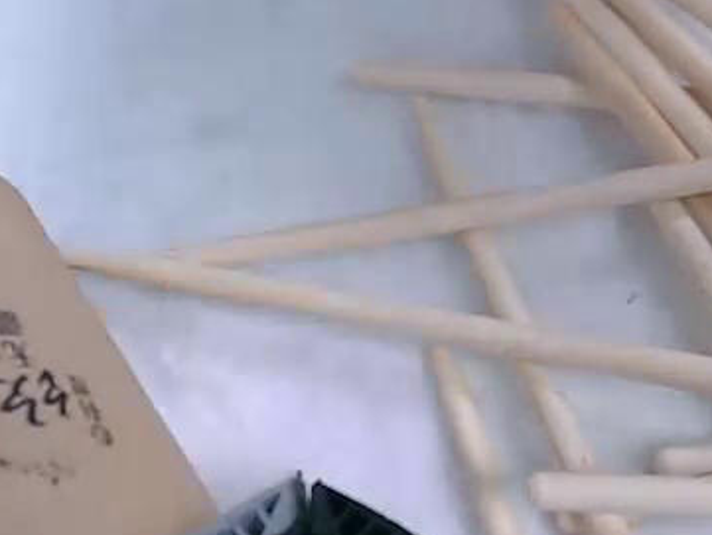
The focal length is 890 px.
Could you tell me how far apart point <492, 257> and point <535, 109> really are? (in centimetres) about 3.0 cm
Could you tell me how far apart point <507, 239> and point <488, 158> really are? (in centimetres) about 1.6 cm
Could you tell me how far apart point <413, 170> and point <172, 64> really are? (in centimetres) about 6.2 cm
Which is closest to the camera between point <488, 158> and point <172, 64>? point <488, 158>
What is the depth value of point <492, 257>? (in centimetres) about 15.8 cm
